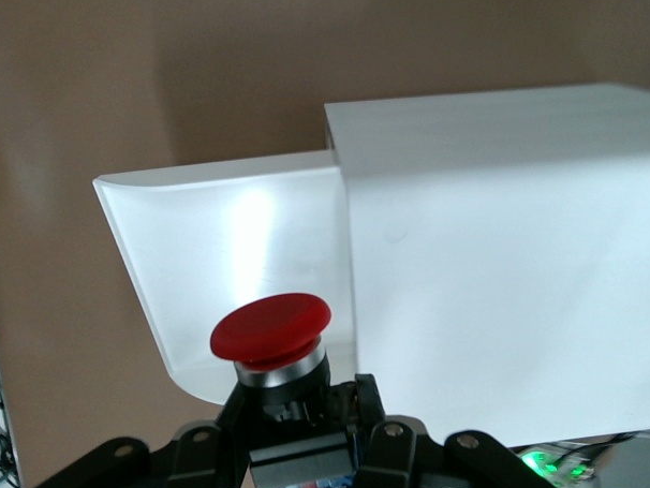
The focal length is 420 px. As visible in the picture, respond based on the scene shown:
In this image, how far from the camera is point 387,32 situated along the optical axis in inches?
18.63

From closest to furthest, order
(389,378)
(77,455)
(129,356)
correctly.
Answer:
1. (389,378)
2. (129,356)
3. (77,455)

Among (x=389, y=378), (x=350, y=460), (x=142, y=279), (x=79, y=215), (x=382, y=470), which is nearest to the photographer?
(x=382, y=470)

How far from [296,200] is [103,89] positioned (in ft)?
0.932

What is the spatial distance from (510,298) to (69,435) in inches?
32.89

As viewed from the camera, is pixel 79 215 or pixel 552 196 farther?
pixel 79 215

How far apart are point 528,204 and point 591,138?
91 millimetres

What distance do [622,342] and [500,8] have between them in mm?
377

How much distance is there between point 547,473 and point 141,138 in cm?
81.6

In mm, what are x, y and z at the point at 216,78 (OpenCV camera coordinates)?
(-128, -194, 488)

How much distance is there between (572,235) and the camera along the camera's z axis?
0.280 m

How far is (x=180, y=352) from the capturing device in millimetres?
495

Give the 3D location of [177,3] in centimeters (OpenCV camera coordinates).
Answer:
(-16.0, -26.1, 45.0)

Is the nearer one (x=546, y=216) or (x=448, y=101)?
(x=546, y=216)

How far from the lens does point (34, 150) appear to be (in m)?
0.516

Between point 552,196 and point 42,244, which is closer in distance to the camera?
point 552,196

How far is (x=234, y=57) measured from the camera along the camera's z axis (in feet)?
1.568

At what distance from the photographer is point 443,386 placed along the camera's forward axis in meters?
0.353

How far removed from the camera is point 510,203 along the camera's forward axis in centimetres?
26.5

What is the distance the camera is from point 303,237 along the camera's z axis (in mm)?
422

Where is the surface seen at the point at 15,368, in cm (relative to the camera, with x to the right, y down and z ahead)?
(-50.8, 20.5, 68.5)

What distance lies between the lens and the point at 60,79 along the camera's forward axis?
47.9cm

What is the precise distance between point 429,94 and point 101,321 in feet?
1.911
